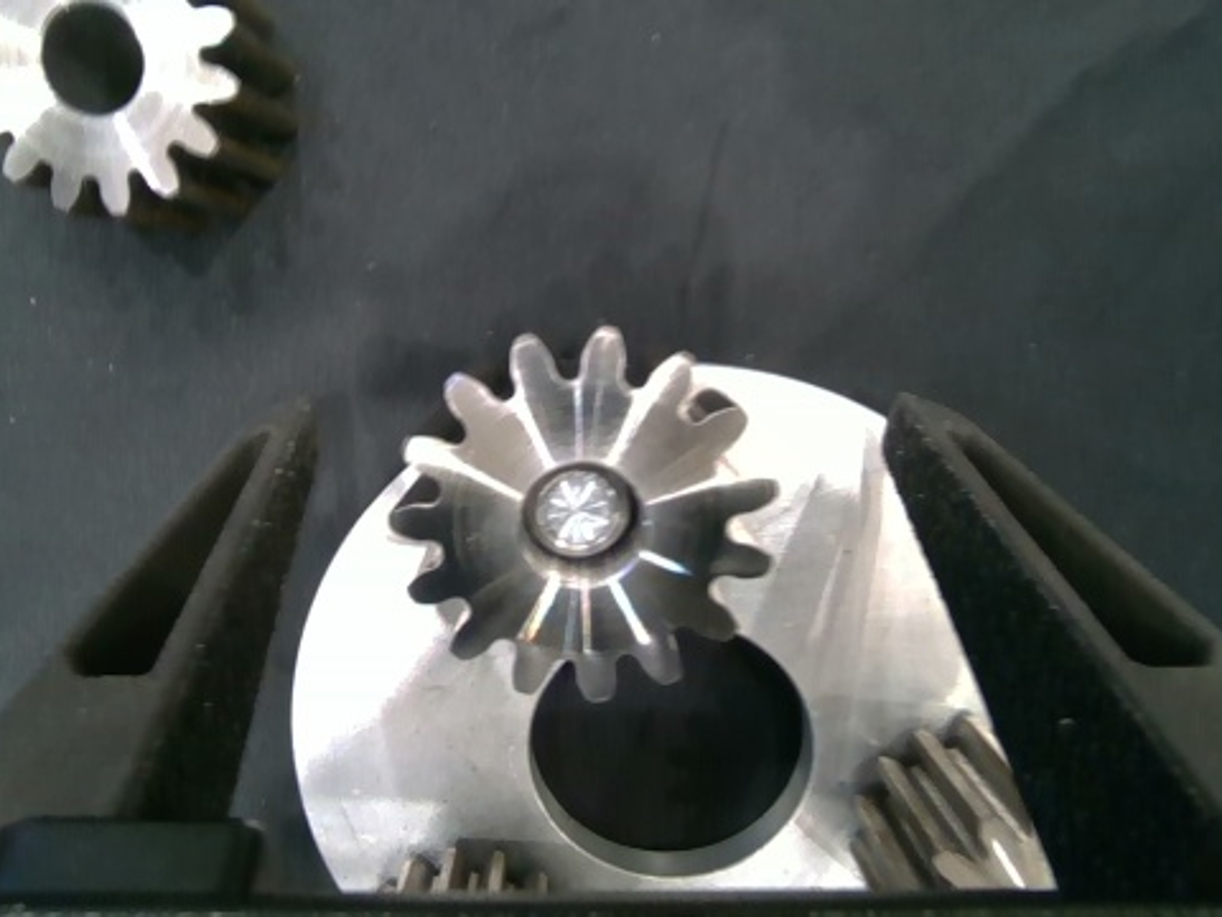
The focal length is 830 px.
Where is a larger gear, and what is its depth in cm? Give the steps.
Position in the image: (579, 533)
Edge pixels: (565, 660), (607, 329)
Apparent size = sqrt((607 - 565)^2 + (660 - 329)^2) = 334 px
True size: about 4.5 cm
Depth = focal length * true size / apparent size = 830 * 4.5 / 334 = 11.2 cm
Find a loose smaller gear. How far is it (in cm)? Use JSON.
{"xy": [110, 95], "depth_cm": 12.0}
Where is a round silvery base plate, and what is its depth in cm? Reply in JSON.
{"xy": [856, 635], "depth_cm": 13.8}
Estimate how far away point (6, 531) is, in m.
0.159
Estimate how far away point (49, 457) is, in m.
0.155
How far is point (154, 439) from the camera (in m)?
0.153
